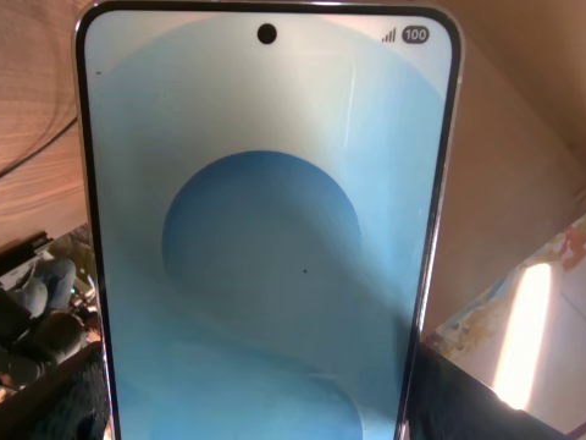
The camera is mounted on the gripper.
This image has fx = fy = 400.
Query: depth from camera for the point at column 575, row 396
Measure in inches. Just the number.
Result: 80.3
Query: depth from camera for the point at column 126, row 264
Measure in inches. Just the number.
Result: 3.0
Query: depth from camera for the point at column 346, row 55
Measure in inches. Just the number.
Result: 2.8
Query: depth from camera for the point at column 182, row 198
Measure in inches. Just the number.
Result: 2.9
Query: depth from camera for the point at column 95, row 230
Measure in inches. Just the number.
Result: 2.9
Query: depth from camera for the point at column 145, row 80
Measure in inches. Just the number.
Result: 2.7
